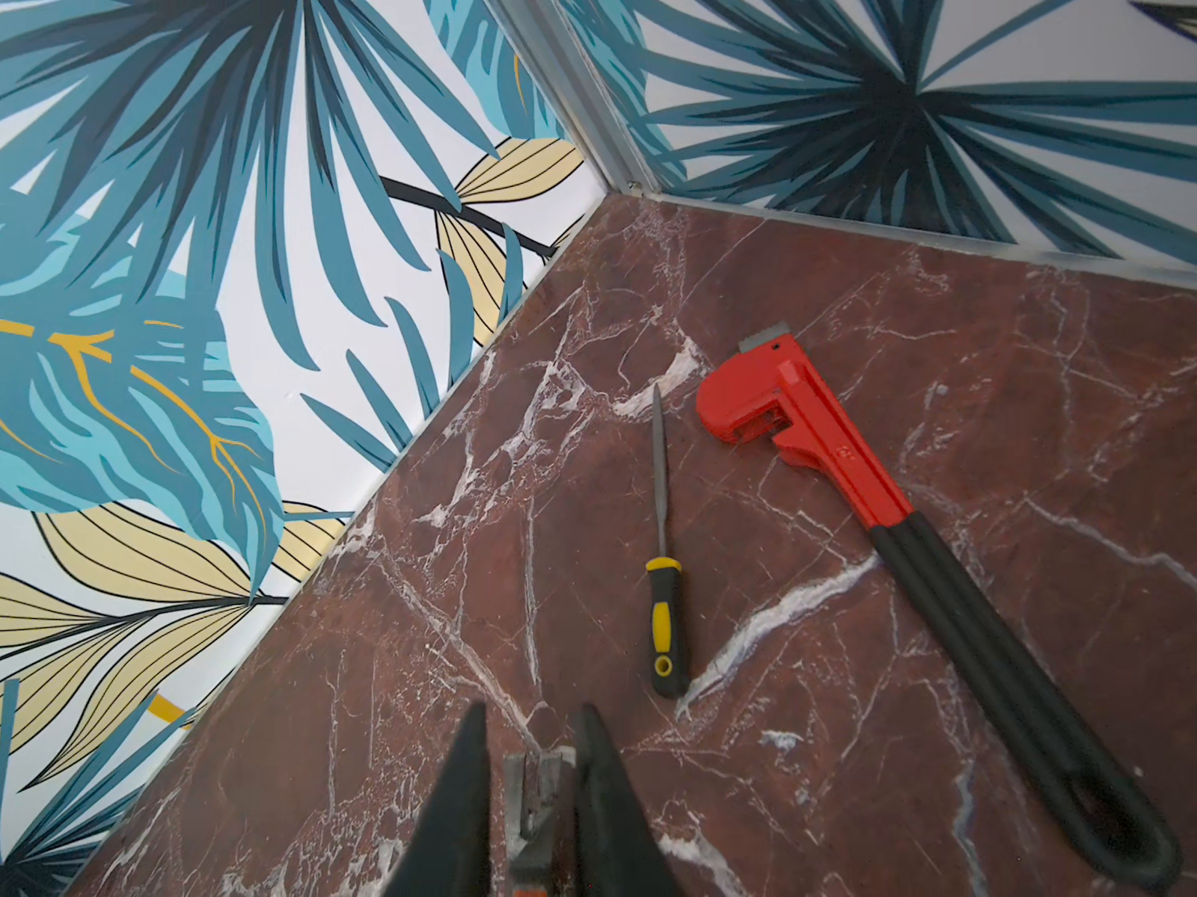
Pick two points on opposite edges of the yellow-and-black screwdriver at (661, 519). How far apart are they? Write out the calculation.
Actual span: about 17.5 cm
Opposite edges: (654, 385), (672, 698)
Apparent span = sqrt((672 - 654)^2 + (698 - 385)^2) = 314 px
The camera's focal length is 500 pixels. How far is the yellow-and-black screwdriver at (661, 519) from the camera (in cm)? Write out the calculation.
Depth = focal length * actual span / apparent span = 500 * 17.5 / 314 = 27.9 cm
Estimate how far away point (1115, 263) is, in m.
0.212
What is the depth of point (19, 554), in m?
0.406
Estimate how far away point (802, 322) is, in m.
0.286
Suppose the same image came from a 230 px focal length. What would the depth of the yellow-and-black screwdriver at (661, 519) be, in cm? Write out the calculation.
Depth = focal length * actual span / apparent span = 230 * 17.5 / 314 = 12.8 cm
